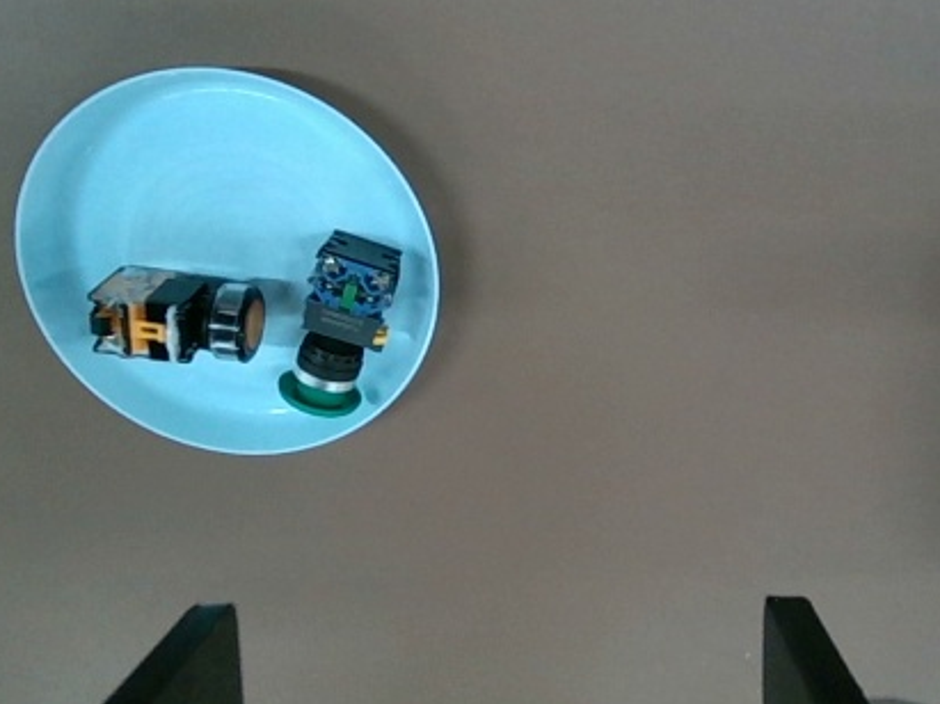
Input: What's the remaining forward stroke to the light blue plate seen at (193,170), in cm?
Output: 23.4cm
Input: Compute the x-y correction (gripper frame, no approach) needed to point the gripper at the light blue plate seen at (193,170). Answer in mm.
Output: 153mm left, 91mm up
